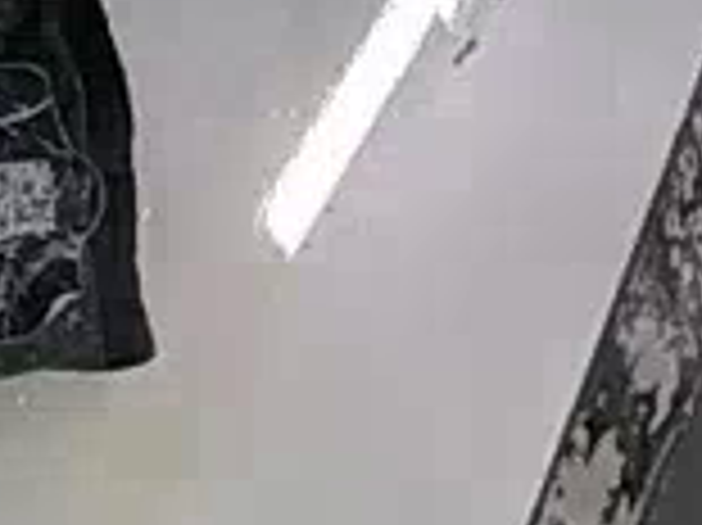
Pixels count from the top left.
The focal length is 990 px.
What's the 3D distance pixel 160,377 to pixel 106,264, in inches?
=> About 2.5 inches
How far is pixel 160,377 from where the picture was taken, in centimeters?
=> About 25.0 centimeters
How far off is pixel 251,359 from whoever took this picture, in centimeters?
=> About 27.3 centimeters
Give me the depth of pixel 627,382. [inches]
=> About 80.6 inches
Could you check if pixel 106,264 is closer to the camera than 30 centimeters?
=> Yes
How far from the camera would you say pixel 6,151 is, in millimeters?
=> About 172 millimeters
